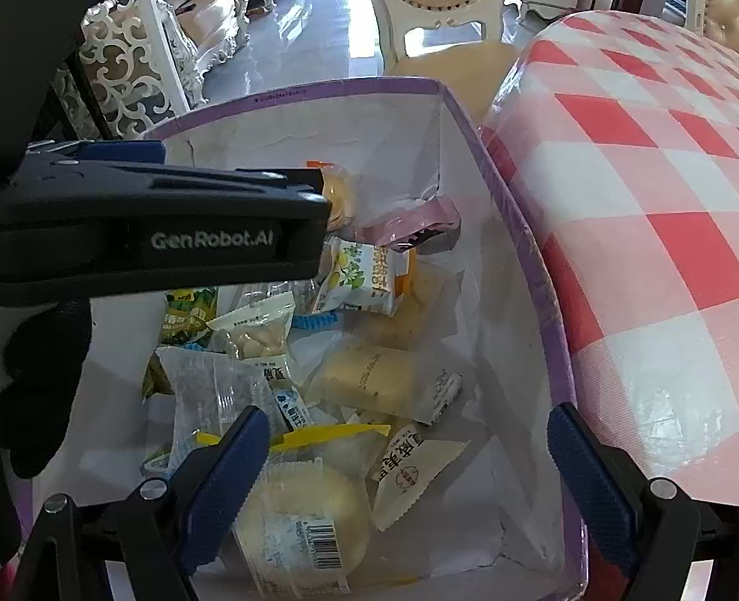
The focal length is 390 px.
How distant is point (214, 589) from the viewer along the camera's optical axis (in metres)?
0.17

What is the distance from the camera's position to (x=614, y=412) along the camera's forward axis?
0.11 meters

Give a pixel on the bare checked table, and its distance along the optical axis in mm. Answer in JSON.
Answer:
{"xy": [724, 266], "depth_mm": 137}

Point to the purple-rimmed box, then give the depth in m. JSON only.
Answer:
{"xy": [554, 329], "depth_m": 0.134}

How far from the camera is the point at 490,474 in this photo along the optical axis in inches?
8.08

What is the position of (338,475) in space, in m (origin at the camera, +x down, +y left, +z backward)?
(0.085, 0.016, -0.175)

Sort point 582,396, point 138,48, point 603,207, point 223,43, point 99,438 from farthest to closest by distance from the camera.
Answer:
point 223,43 > point 138,48 > point 99,438 > point 603,207 > point 582,396

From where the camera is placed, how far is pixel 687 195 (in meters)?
0.16

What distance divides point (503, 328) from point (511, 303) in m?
0.02

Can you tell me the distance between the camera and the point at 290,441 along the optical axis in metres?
0.18

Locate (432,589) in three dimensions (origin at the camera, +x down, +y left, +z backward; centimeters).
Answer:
(14.4, -2.7, -15.2)

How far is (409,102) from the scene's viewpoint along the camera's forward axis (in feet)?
0.85

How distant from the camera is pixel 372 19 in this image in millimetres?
2222

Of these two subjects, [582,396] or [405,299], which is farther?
[405,299]

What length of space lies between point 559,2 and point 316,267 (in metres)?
3.19

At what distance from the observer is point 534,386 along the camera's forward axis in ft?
0.49

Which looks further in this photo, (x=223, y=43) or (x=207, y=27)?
(x=223, y=43)

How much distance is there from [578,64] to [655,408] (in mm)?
284

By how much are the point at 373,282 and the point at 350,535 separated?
0.14 metres
